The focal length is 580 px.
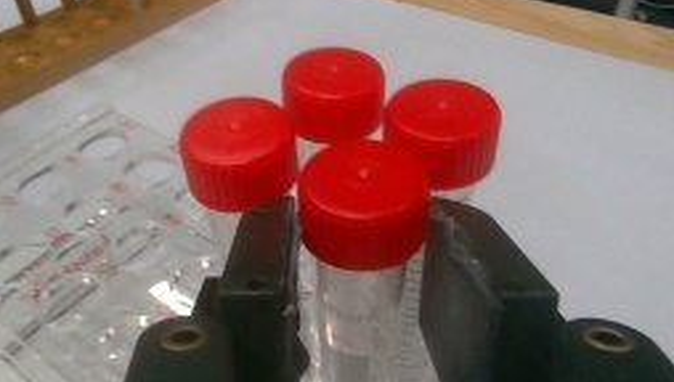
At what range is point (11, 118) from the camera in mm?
332

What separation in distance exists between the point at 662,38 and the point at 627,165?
0.188 metres

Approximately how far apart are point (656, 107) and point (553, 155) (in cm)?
7.7

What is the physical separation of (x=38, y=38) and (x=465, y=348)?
1.257 feet

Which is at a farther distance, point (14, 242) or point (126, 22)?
point (126, 22)

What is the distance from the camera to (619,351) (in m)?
0.068

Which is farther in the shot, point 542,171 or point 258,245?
point 542,171

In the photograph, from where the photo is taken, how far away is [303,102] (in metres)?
0.111

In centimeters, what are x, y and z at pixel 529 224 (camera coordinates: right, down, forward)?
(8.5, 1.5, 26.0)

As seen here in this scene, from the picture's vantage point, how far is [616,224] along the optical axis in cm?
25.9

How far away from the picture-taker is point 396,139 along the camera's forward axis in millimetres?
90

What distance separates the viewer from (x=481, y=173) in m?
0.088

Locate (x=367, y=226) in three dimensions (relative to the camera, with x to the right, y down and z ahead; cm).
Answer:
(0.4, 0.5, 7.4)

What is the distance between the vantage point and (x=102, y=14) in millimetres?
397

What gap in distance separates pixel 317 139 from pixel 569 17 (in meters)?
0.409

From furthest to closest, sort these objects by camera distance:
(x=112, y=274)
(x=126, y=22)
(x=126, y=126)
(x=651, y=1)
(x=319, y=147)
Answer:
(x=651, y=1) > (x=126, y=22) > (x=126, y=126) > (x=112, y=274) > (x=319, y=147)

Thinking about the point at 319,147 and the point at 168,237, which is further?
the point at 168,237

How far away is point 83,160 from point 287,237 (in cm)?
13.2

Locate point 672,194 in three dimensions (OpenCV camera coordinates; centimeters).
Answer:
(15.3, 0.2, 27.2)

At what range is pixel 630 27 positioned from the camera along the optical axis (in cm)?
43.6

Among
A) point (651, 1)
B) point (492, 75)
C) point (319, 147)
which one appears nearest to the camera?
point (319, 147)

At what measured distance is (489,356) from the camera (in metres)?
0.073

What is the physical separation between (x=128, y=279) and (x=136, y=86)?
0.233m
